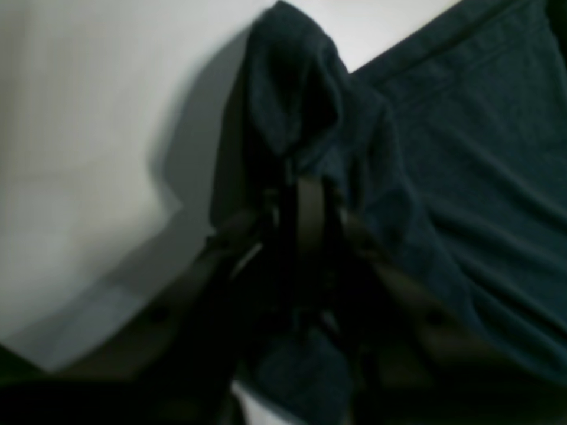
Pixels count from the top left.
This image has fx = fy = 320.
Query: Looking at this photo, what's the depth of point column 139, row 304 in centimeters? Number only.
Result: 12.3
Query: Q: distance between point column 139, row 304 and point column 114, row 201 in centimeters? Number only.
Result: 4.0
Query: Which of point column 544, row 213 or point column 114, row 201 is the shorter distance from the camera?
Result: point column 114, row 201
